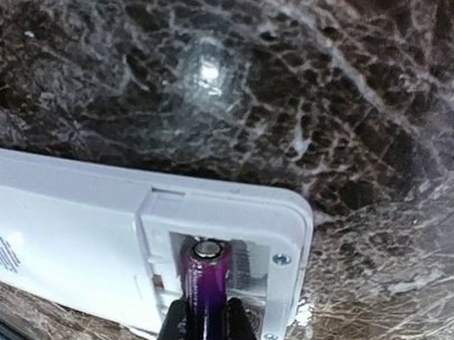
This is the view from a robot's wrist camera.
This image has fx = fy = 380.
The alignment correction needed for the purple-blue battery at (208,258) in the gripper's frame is 1 mm to the right and 25 mm up.
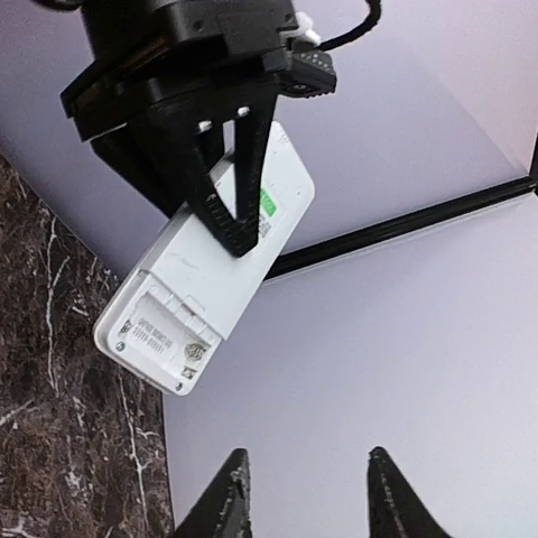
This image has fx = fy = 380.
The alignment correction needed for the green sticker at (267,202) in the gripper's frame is 21 mm to the left and 37 mm up.
